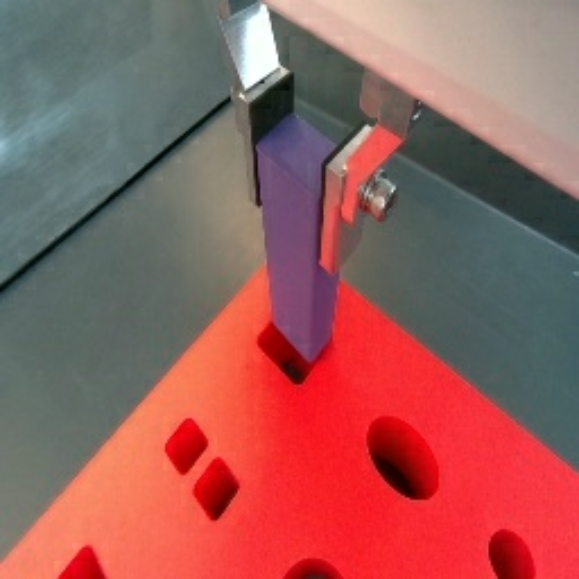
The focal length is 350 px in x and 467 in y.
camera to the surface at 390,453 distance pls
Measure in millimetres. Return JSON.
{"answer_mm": 202}

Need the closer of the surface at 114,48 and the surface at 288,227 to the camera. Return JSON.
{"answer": "surface at 288,227"}

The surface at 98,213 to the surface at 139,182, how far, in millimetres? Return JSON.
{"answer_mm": 47}

